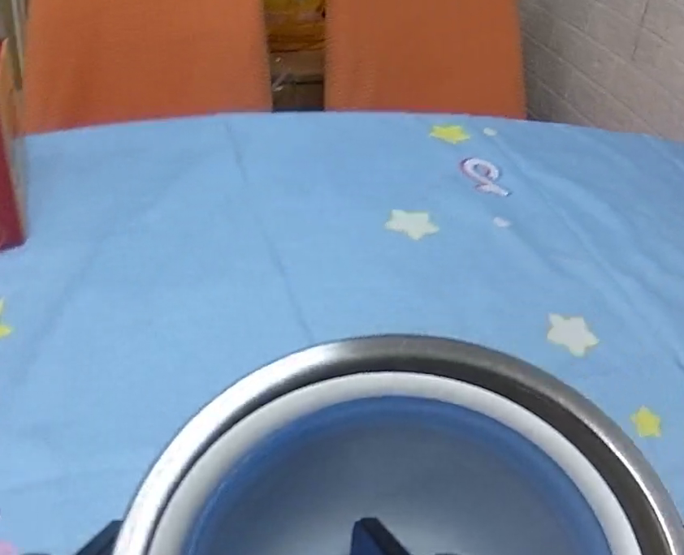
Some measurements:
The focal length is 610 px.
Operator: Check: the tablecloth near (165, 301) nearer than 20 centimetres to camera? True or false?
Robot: False
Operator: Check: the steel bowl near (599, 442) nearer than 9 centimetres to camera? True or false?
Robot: False
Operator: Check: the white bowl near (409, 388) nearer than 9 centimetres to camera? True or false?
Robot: False
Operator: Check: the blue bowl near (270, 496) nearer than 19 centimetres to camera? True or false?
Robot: True
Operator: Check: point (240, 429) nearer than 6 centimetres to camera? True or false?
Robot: False
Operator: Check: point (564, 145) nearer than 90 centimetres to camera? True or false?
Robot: True
